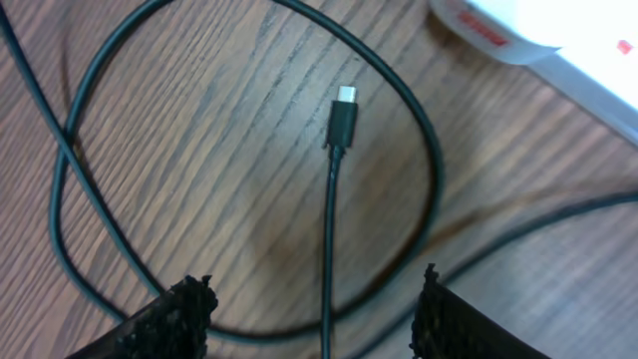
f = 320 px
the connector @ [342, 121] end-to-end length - 27 millimeters
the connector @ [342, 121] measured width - 11 millimeters
